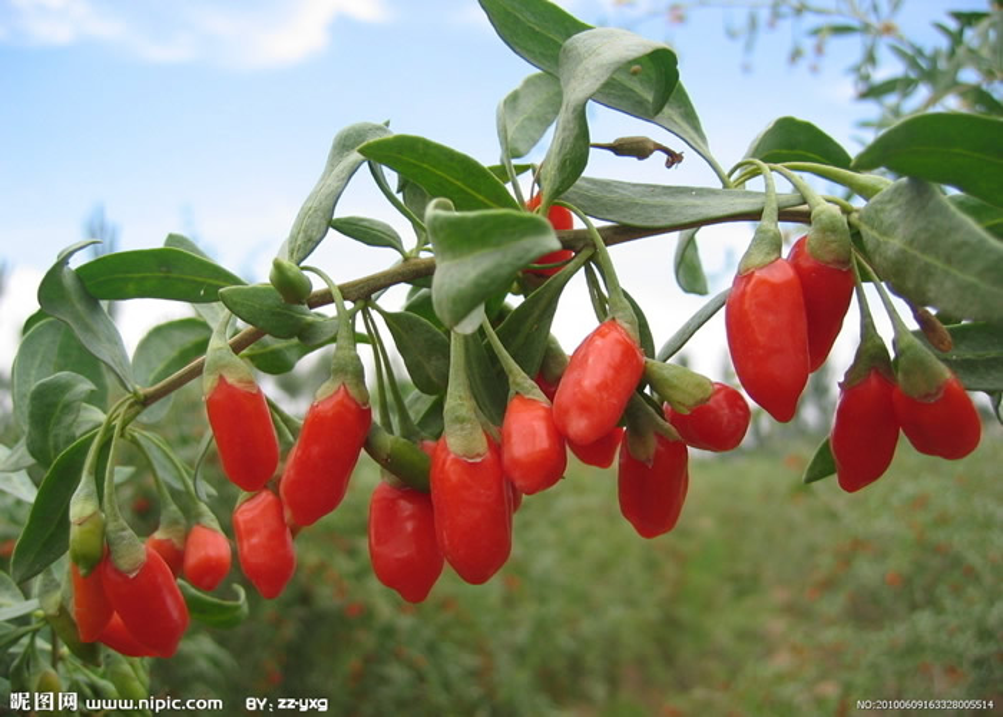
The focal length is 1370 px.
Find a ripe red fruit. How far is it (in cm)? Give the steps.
Position in the image: (770, 337)
Edge pixels: (762, 267), (778, 420)
Span in the image = √((778 − 762)² + (420 − 267)²) = 154 px
Real span ≈ 1.8 cm
Distance from the camera = focal length × real span / span in the image = 1370 × 1.8 / 154 = 16.0 cm
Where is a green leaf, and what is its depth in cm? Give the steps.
Position in the image: (666, 202)
Edge pixels: (563, 197), (801, 202)
Span in the image = √((801 − 563)² + (202 − 197)²) = 238 px
Real span ≈ 3.0 cm
Distance from the camera = focal length × real span / span in the image = 1370 × 3.0 / 238 = 17.3 cm
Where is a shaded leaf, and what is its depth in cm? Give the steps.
Position in the image: (440, 171)
Edge pixels: (367, 142), (517, 205)
Span in the image = √((517 − 367)² + (205 − 142)²) = 163 px
Real span ≈ 2.0 cm
Distance from the camera = focal length × real span / span in the image = 1370 × 2.0 / 163 = 16.8 cm
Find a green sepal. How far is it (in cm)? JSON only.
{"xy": [678, 385], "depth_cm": 16.5}
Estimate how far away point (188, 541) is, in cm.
21.3
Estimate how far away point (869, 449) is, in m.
0.17
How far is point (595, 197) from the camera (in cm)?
17.6
